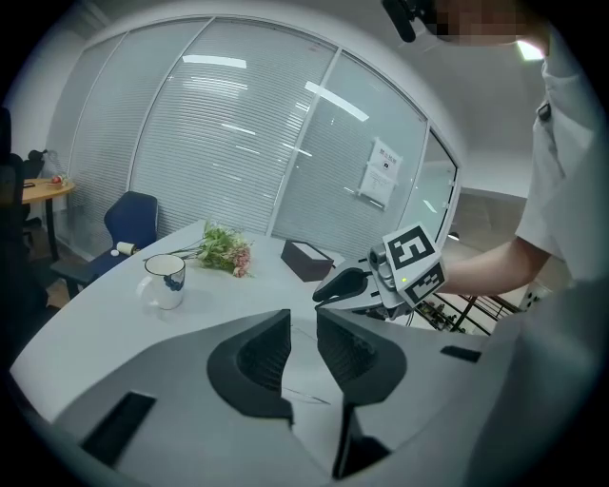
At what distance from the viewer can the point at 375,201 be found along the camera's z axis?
1082 millimetres

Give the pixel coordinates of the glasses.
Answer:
[307,392]

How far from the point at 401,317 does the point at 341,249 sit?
0.72m

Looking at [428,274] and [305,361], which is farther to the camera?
[305,361]

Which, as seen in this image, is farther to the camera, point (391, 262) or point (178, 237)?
point (178, 237)

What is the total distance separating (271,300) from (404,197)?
4.703 feet

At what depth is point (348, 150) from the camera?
910 mm

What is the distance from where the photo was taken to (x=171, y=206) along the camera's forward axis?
2.350ft

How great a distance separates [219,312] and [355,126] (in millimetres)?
1299

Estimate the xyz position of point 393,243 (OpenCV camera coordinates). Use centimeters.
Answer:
(12.4, 0.2, 18.0)

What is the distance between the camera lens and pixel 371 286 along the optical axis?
0.19 meters

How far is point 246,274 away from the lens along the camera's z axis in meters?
0.44

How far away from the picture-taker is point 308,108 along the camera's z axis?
0.75 metres

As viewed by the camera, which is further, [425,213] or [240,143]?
[425,213]

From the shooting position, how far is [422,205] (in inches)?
53.32

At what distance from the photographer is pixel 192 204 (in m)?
0.76

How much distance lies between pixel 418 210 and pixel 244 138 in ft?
5.86

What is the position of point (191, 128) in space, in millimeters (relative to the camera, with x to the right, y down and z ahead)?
(-690, -695, 610)
